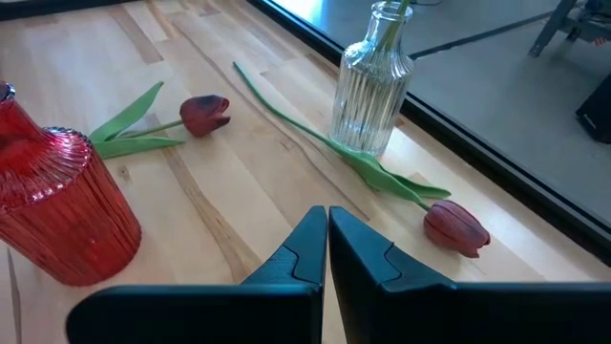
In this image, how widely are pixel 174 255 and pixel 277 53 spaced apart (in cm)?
30.0

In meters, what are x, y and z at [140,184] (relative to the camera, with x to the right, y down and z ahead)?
(-0.136, 0.014, 0.257)

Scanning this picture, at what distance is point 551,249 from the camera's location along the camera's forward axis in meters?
0.24

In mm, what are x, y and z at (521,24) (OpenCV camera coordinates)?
(1963, -1296, 2749)

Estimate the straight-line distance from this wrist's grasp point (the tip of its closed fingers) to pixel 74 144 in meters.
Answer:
0.14

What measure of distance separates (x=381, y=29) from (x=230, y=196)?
174mm

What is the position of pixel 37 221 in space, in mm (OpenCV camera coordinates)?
(-129, 26, 149)

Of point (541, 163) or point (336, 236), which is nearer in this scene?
point (336, 236)

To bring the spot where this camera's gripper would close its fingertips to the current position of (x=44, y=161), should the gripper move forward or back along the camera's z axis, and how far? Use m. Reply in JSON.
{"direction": "forward", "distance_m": 0.035}

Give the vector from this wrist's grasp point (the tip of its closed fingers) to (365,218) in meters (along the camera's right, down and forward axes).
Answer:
(0.039, 0.022, 0.142)

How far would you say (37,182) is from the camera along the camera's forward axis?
0.467ft

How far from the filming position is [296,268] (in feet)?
0.20

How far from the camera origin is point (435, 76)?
80.28 inches

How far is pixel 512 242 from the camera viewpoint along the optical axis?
24.5 centimetres

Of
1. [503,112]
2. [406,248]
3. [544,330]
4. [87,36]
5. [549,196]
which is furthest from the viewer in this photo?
[503,112]

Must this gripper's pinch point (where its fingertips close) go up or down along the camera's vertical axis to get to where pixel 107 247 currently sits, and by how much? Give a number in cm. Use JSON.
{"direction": "down", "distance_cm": 3.0}

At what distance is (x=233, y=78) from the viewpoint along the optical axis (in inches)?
14.57

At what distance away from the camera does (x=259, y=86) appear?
1.191 feet

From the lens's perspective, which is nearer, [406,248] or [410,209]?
[406,248]

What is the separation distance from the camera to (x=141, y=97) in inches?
11.52

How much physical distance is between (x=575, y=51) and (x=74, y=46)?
329.0 centimetres

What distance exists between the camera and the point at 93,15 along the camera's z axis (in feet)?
1.50

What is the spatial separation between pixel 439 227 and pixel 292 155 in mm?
141

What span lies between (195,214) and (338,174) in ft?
0.41

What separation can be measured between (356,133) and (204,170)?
139mm

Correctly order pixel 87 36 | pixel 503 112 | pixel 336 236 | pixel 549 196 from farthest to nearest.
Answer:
pixel 503 112, pixel 87 36, pixel 549 196, pixel 336 236

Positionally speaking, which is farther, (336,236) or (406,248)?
(406,248)
